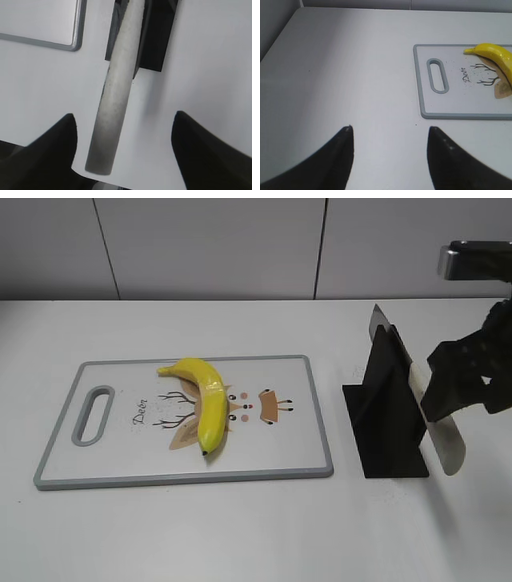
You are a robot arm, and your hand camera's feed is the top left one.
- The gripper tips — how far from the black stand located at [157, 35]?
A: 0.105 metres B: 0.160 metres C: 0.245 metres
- B
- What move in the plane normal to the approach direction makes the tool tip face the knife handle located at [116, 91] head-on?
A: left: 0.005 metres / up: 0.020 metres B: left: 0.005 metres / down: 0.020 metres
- A
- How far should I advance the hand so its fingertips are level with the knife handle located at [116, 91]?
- 0.011 metres.
